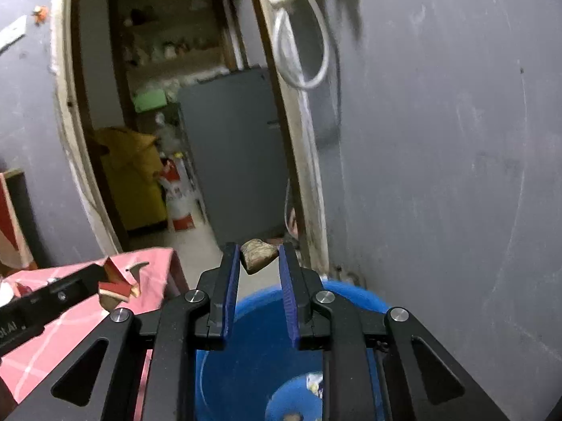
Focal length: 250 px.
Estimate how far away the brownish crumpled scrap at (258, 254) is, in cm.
12.9
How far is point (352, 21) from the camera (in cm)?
49.9
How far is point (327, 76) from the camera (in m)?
0.711
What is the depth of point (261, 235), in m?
1.227
